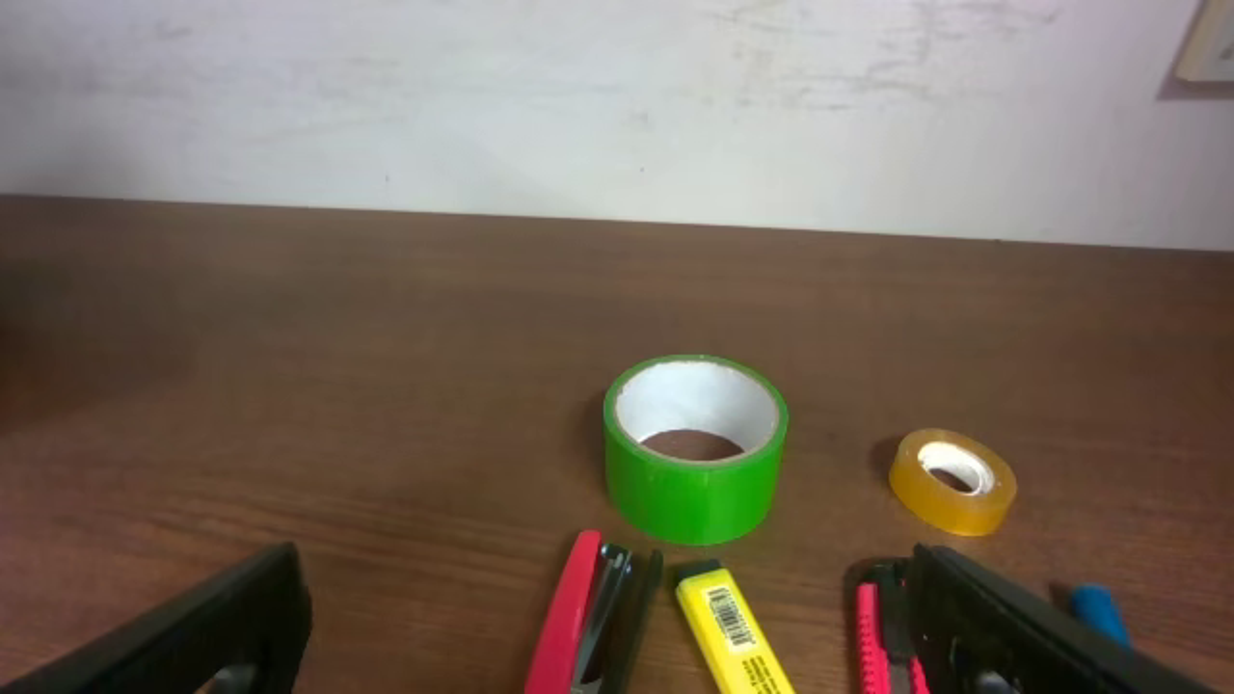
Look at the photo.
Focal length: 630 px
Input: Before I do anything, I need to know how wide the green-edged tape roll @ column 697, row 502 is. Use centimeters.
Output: 8.0
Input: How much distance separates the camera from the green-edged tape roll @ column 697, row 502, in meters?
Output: 0.279
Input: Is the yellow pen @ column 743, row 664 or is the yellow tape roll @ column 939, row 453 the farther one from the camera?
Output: yellow tape roll
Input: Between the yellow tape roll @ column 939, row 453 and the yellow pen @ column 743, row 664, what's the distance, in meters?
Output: 0.165
